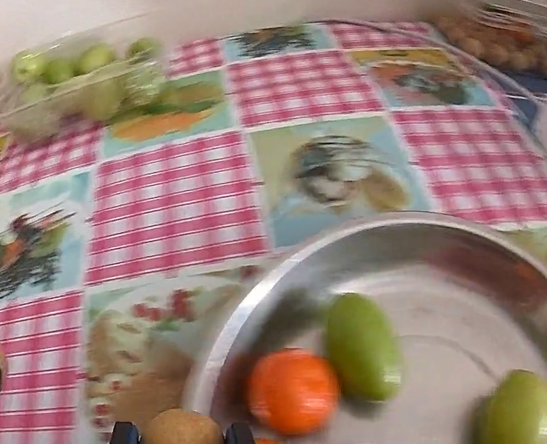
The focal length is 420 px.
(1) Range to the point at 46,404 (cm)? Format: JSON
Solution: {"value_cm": 20.4}
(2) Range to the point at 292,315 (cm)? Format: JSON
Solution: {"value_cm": 21.9}
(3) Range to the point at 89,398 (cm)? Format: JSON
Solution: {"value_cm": 20.6}
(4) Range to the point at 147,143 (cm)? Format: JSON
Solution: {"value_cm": 34.0}
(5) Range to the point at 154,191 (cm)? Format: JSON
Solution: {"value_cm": 30.5}
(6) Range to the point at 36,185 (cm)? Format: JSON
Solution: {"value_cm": 32.8}
